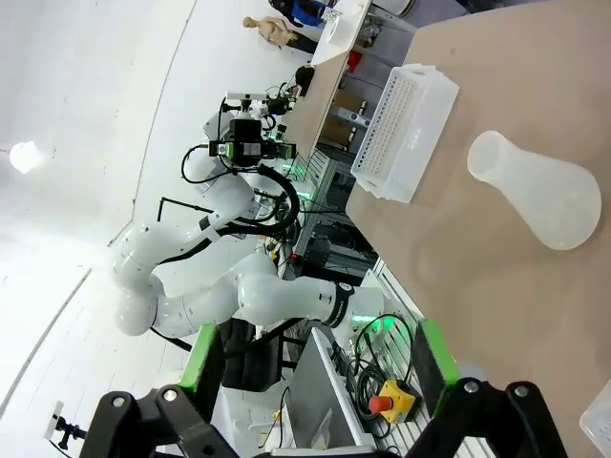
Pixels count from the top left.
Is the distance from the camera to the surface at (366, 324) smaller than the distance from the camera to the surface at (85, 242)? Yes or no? Yes
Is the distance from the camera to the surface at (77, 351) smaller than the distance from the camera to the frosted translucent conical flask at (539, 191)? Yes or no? No
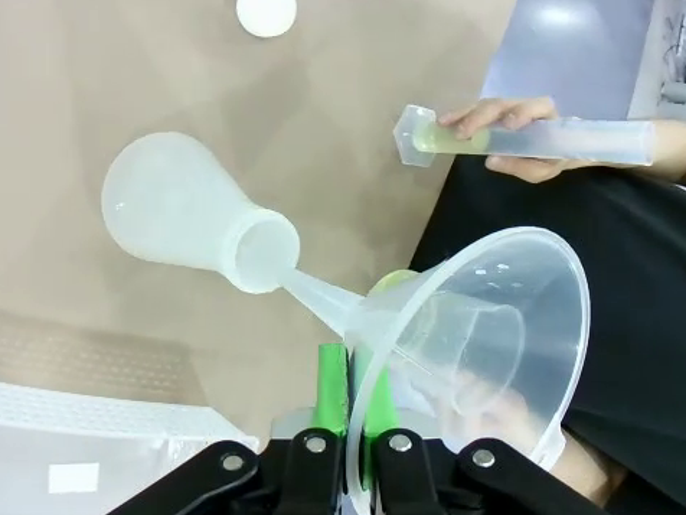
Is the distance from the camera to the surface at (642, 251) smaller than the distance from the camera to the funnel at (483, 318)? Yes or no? No
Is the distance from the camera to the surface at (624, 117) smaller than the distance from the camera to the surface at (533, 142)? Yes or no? No
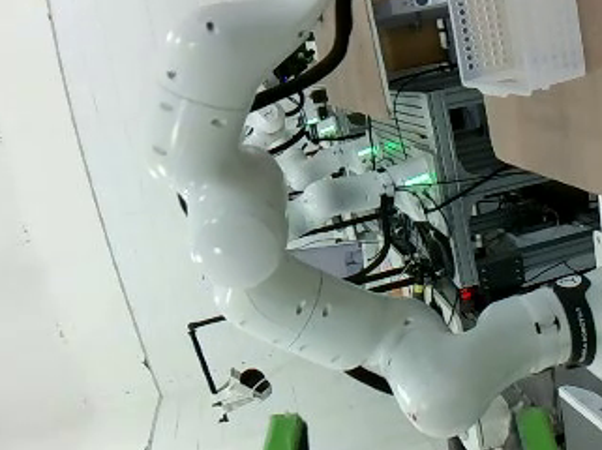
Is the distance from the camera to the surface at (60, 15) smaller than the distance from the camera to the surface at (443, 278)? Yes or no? No
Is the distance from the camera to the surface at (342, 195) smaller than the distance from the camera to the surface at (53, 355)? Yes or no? Yes
